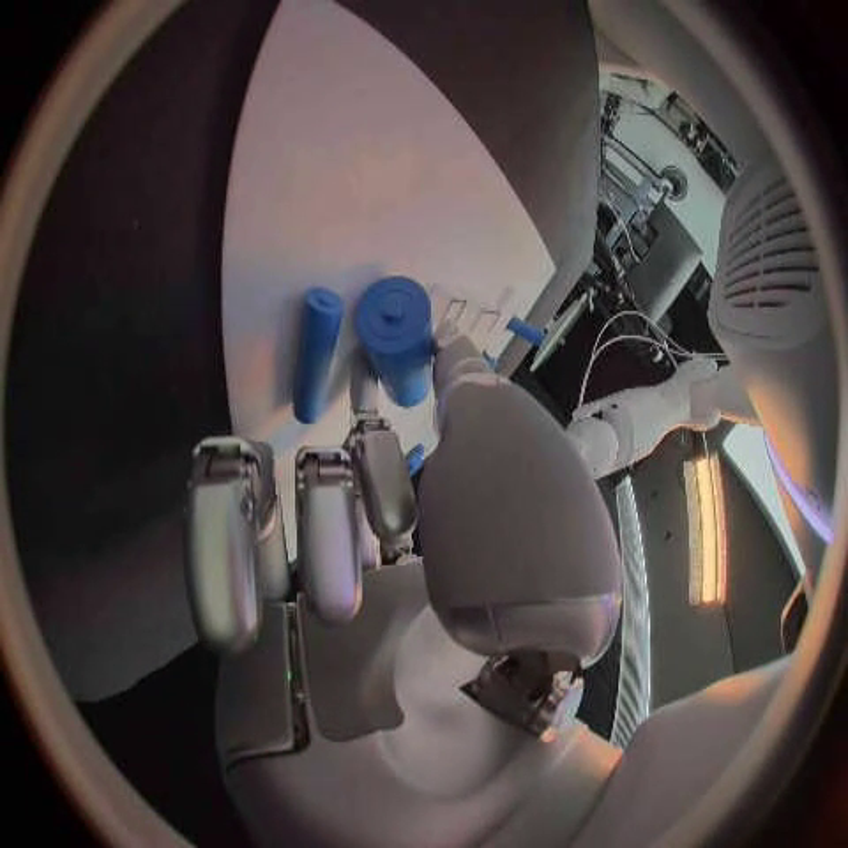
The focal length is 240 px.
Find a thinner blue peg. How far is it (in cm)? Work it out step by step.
Pixel: (318, 354)
Endpoints: (301, 423), (328, 289)
Apparent span = sqrt((328 - 301)^2 + (423 - 289)^2) = 137 px
Real span ≈ 4.9 cm
Distance = focal length * real span / apparent span = 240 * 4.9 / 137 = 8.6 cm
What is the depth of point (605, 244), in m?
0.476
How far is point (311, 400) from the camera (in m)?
0.096
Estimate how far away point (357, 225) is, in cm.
7.7
